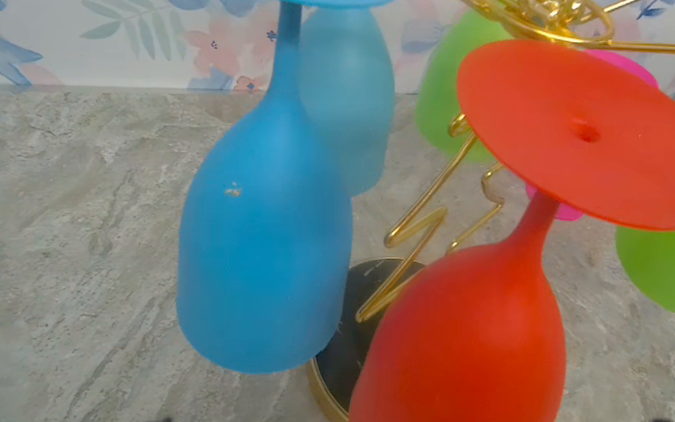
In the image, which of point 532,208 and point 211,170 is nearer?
point 532,208

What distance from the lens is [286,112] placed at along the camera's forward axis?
0.670 feet

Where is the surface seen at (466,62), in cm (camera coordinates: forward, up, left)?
(13.9, 3.9, -3.7)

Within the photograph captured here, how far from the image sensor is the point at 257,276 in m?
0.217

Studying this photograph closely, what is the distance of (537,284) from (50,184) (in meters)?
0.463

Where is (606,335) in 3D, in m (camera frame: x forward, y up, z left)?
(0.469, -0.110, -0.256)

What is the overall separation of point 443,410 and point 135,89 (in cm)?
55.5

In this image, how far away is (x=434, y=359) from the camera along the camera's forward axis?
180 millimetres

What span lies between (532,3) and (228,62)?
1.606ft

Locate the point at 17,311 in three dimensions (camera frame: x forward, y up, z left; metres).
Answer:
(0.419, -0.065, 0.228)

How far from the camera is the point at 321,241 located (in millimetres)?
221

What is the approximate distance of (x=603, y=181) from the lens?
113mm

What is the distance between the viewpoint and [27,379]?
1.273ft

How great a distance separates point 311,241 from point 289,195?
0.070 ft

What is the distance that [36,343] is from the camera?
15.91 inches

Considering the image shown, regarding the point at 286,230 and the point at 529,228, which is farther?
the point at 286,230

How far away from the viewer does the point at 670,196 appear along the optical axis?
0.112 metres

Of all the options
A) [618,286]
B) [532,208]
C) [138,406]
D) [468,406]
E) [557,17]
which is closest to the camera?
[532,208]

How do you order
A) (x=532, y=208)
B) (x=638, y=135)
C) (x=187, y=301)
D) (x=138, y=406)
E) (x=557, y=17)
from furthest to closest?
(x=138, y=406)
(x=187, y=301)
(x=557, y=17)
(x=532, y=208)
(x=638, y=135)

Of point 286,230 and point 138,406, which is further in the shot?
point 138,406

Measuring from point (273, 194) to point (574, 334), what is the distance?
0.375m

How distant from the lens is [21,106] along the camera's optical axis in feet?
1.847

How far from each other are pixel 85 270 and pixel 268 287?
285mm
